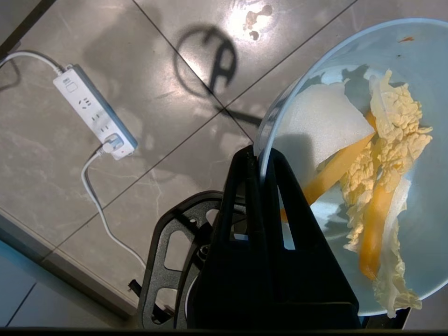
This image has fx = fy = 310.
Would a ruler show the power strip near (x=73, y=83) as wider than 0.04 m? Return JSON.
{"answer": true}
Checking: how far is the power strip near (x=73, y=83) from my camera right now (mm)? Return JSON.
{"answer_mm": 639}
